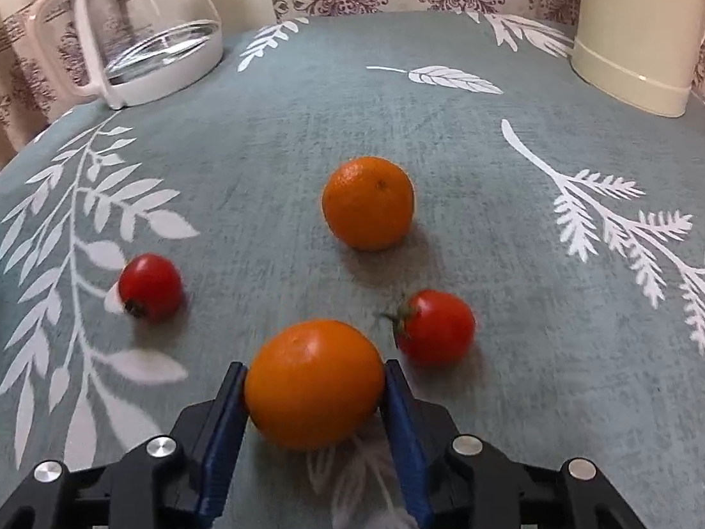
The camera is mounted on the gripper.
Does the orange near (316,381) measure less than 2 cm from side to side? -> No
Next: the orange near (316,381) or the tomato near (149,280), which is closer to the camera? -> The orange
